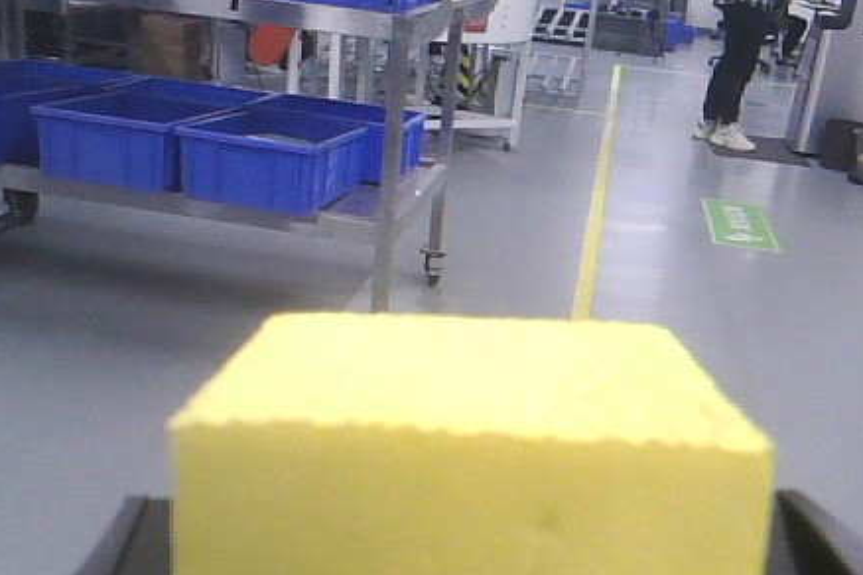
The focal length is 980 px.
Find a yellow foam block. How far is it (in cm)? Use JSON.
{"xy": [473, 564], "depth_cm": 7.6}
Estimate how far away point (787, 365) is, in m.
2.73
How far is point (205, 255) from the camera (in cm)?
319.1
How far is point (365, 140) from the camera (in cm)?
262.2
